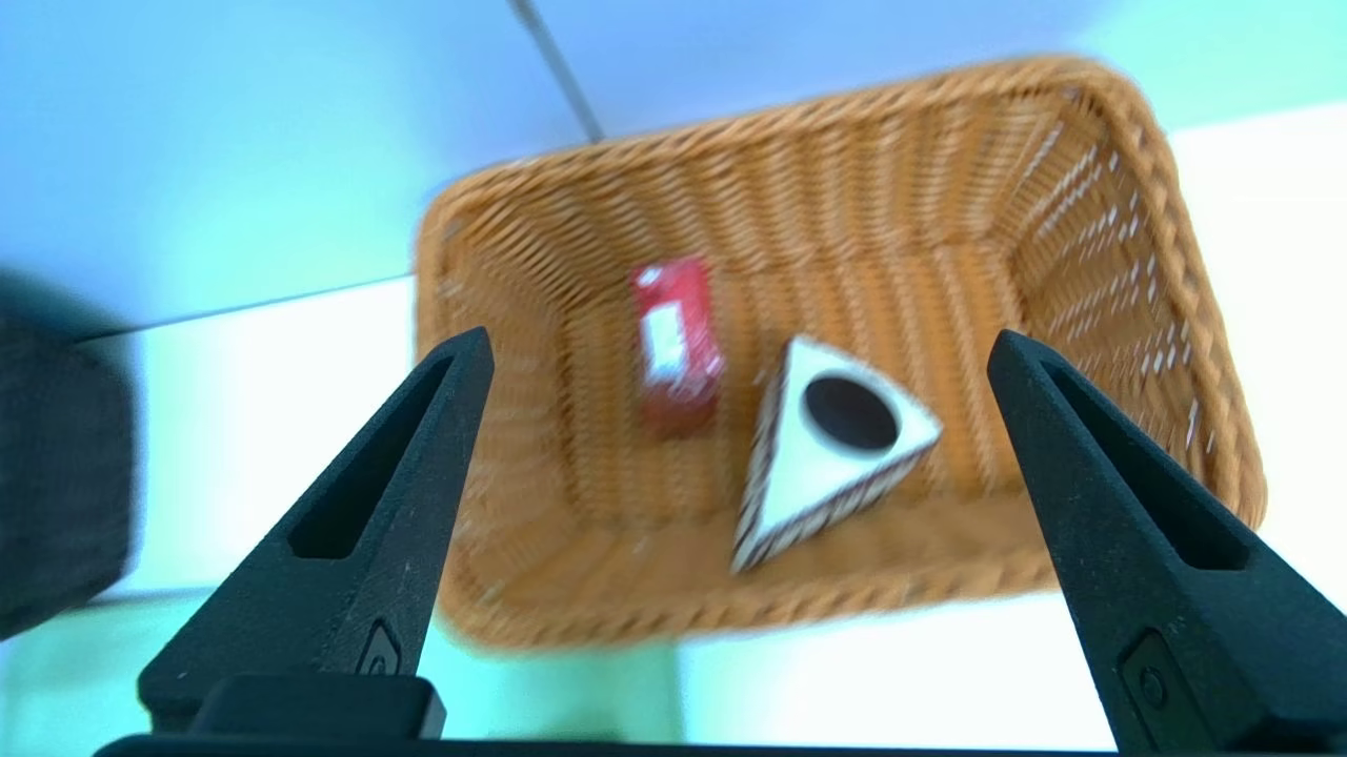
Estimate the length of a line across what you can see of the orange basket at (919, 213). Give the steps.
Physical size: about 19.3 cm
Edges: (763, 113), (866, 610)
Size in pixels = sqrt((866 - 763)^2 + (610 - 113)^2) = 508 px
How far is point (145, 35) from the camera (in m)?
0.211
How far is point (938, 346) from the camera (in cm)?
32.0
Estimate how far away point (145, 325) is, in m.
0.422
